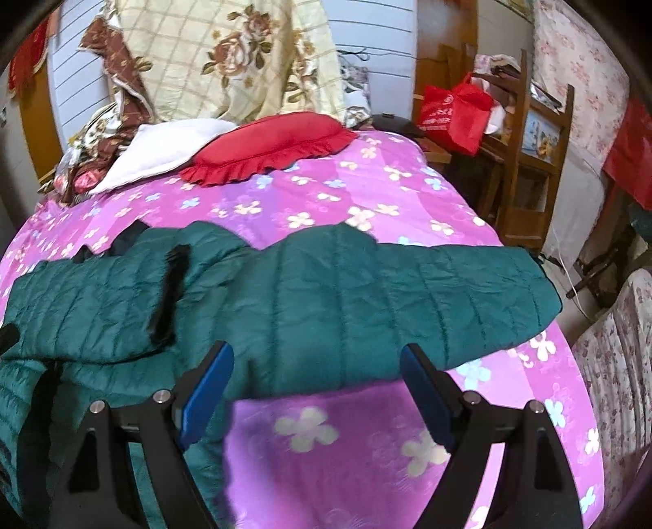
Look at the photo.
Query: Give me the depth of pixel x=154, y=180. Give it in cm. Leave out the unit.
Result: 51.4
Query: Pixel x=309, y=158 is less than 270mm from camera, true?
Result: No
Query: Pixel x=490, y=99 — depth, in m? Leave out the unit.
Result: 0.560
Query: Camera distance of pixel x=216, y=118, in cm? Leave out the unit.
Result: 71.2
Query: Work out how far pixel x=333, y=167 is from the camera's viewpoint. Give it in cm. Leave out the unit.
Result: 47.2
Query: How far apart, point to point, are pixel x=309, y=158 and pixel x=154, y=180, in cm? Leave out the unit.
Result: 40.3
